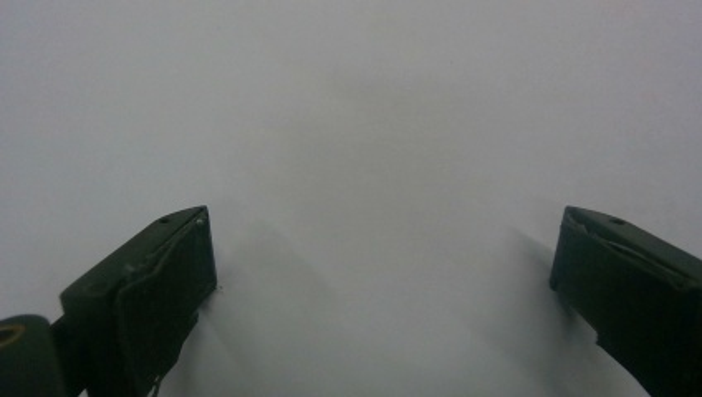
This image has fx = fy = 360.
How far away does pixel (601,113) sit from the point where this was shot?
1. 12.5 centimetres
2. 7.6 centimetres
1.
How far away does pixel (593,131) sit from the point where this was shot?
1. 6.7 centimetres
2. 3.7 centimetres
3. 22.0 centimetres
4. 12.2 centimetres
4.
How far away does pixel (134,157) sit from the point where this was shot?
1. 26.0 centimetres
2. 56.0 centimetres
3. 12.1 centimetres
4. 5.6 centimetres
3.
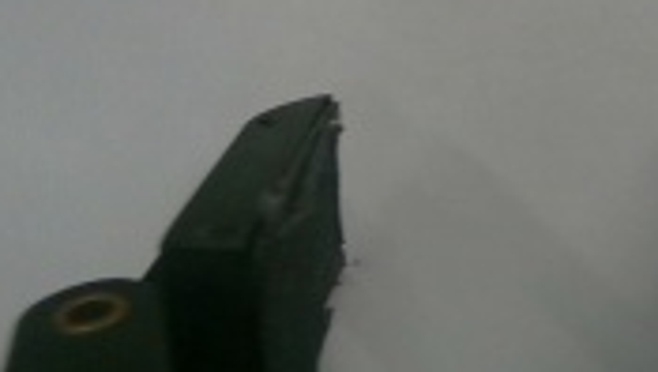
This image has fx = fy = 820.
How far away does pixel (456,370) sit from the point where this was shot?
1. 6.4 centimetres
2. 11.4 centimetres
2.
How far away does pixel (340,84) sit from the point where this was shot?
1. 19.0 centimetres
2. 13.4 centimetres
2.
How far away does pixel (13,257) sit from the point where this was shot?
1. 6.2 centimetres
2. 13.2 centimetres
2.
